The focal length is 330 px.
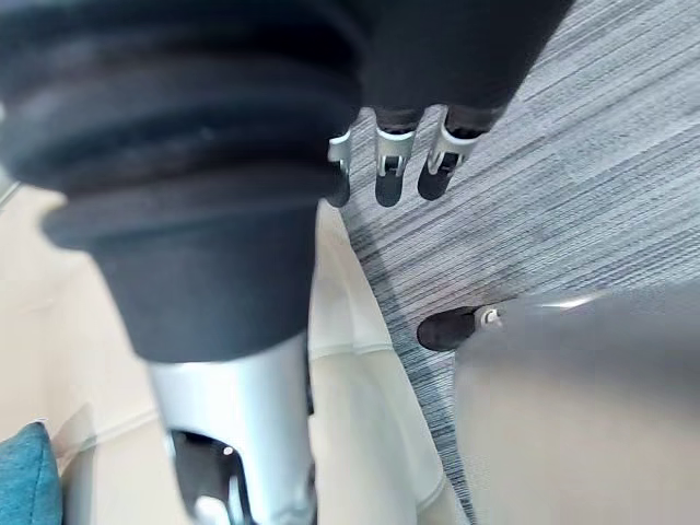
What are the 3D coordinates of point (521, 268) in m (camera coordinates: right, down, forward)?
(0.283, -0.009, 0.518)

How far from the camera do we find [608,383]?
88mm

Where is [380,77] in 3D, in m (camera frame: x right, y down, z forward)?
(0.008, -0.042, 0.071)

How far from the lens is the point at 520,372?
11.9cm

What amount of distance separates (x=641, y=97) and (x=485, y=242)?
0.31m

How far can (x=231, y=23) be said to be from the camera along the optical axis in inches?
1.79

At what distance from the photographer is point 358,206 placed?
26.08 inches

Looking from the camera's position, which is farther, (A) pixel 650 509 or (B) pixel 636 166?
(B) pixel 636 166

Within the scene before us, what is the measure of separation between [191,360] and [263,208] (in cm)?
2.8

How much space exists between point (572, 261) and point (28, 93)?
59.4 cm

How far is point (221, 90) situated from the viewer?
47mm

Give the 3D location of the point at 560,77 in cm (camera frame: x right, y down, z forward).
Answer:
(36.8, -33.0, 55.1)

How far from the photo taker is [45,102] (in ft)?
0.14

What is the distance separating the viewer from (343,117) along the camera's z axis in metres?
0.06

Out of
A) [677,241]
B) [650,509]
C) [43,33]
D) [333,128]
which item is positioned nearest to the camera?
[43,33]

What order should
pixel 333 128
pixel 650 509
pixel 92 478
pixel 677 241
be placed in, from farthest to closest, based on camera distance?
1. pixel 677 241
2. pixel 92 478
3. pixel 650 509
4. pixel 333 128

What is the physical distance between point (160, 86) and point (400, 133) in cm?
11.6

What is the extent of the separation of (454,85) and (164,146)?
0.07 m

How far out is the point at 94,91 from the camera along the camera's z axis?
0.04 m

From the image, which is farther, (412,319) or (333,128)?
(412,319)

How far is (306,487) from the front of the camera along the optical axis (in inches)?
2.68

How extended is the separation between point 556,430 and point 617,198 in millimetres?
540

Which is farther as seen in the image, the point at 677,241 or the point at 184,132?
the point at 677,241
